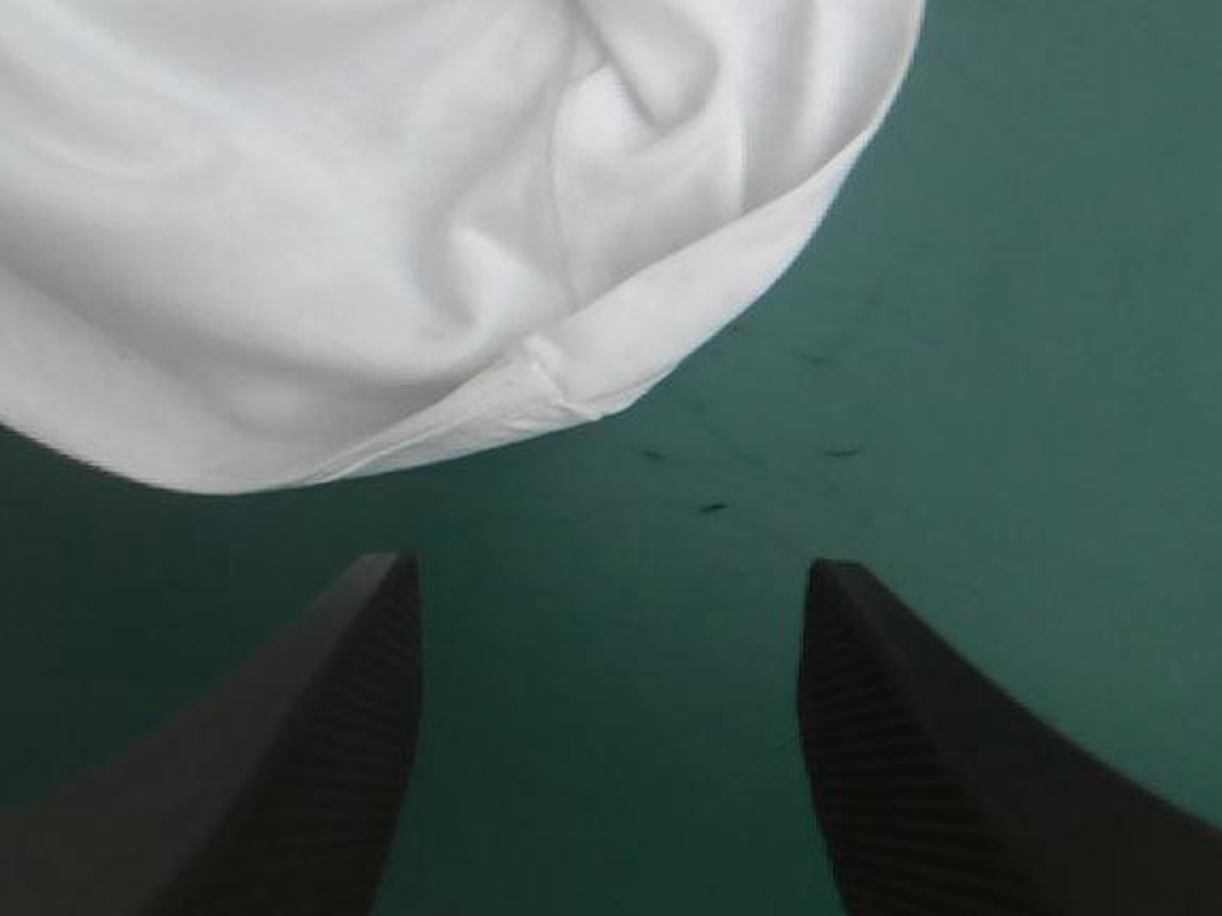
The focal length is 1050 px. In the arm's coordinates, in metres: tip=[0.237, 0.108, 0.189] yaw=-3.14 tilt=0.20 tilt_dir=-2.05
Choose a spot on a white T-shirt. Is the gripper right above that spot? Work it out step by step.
White T-shirt: pixel (317, 188)
Spot straight below the gripper: (563, 429)
Gap right in the picture ≈ -0.049 m
Gap up in the picture ≈ 0.048 m
Picture right, in the arm's axes = (cos(yaw), sin(yaw)) = (cos(-3.14), sin(-3.14)) = (-1.000, -0.002)
Picture up, in the arm's axes = (-sin(yaw), cos(yaw)) = (0.002, -1.000)
Move = gap right × picture right + gap up × picture up = -0.049 × (-1.000, -0.002) + 0.048 × (0.002, -1.000) = (0.049, -0.048) m
Target = tip + move = (0.237, 0.108) + (0.049, -0.048) = (0.286, 0.060) m
Length of the move = √(0.049² + (-0.048)²) = 0.069 m
Lined up (within 0.02 m)? 0.069 ≥ 0.02, so no
